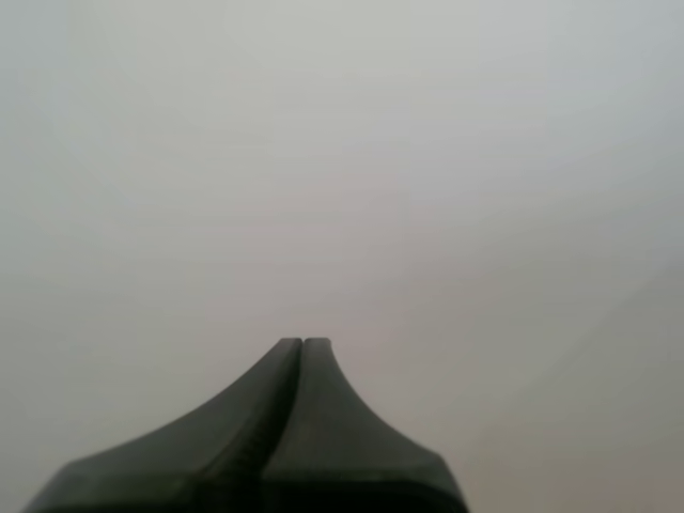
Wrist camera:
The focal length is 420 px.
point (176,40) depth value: 35.3 centimeters
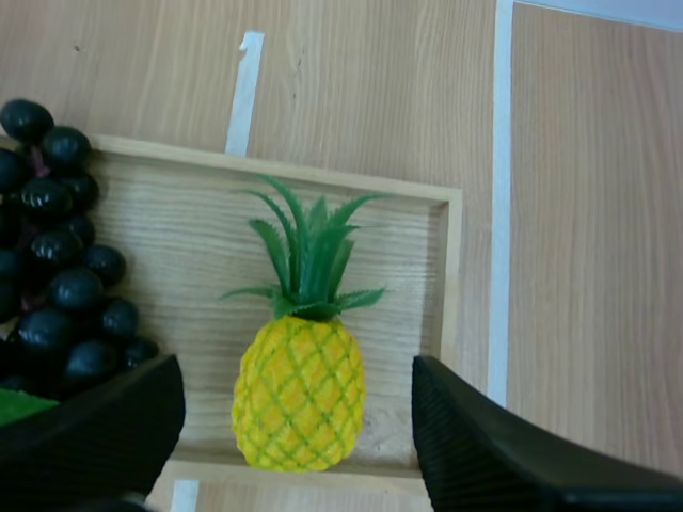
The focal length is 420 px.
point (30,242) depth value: 18.0 centimeters
